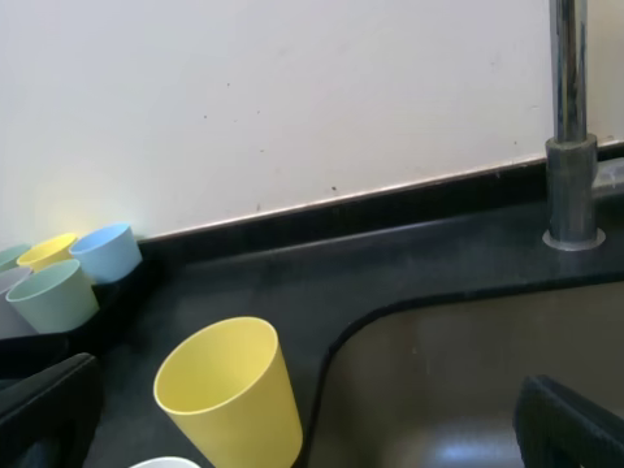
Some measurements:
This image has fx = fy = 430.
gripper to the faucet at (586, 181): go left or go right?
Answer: Right.
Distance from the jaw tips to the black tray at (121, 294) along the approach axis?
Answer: About 32.0 centimeters.
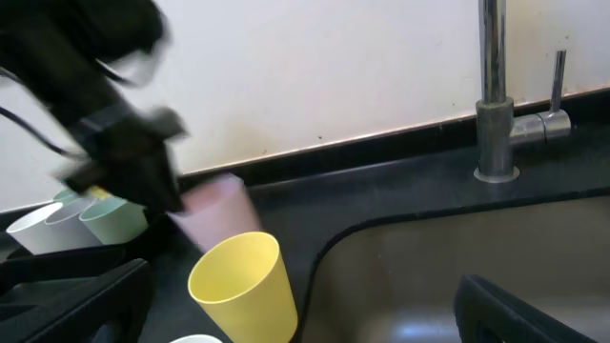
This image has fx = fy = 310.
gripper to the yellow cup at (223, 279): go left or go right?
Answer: Left.
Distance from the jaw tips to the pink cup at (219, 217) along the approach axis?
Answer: About 18.9 centimeters.
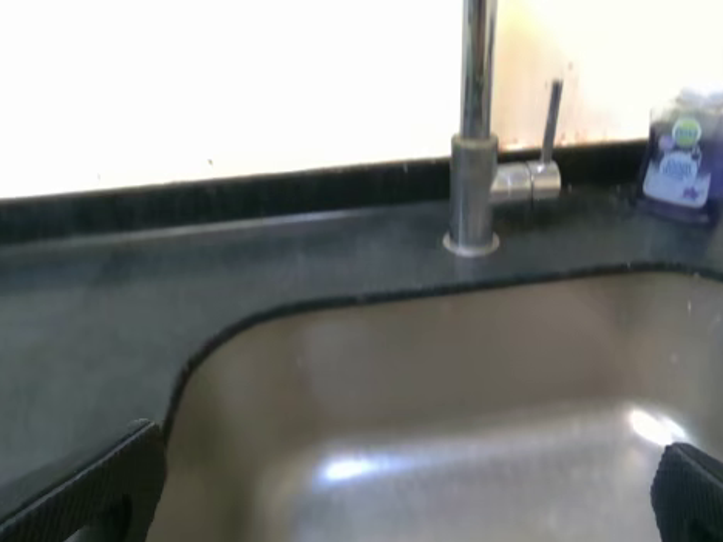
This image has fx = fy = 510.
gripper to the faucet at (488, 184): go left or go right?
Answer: Right.
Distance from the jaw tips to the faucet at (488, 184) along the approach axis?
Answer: About 33.3 centimeters.
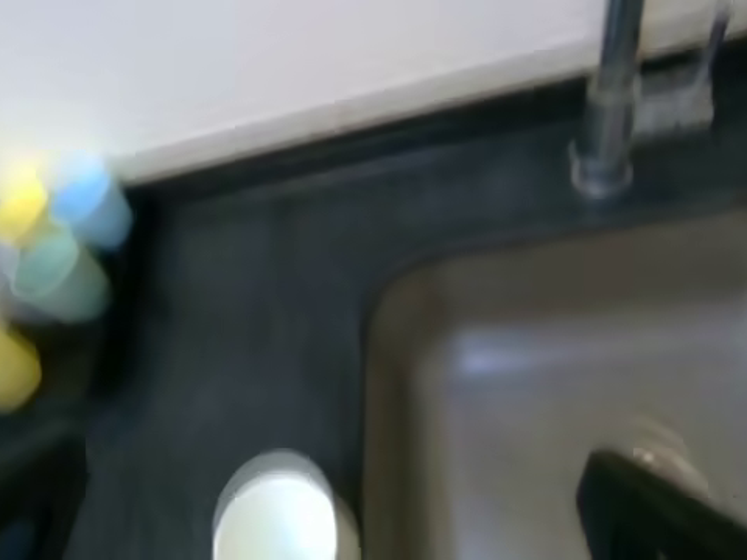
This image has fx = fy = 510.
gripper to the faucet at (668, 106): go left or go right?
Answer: Right.
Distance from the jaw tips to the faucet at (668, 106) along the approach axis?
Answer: About 35.1 centimeters.
